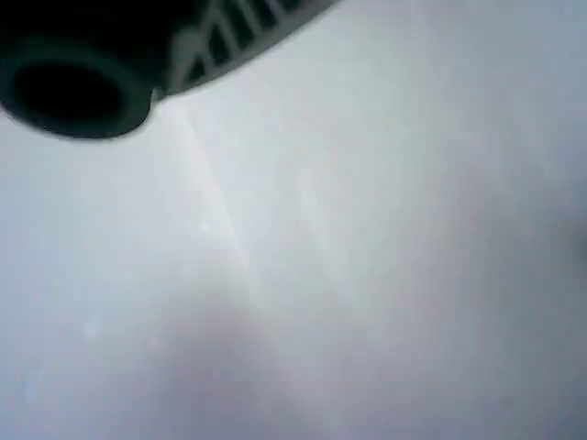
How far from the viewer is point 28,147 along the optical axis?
0.667 feet

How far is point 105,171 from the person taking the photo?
209mm

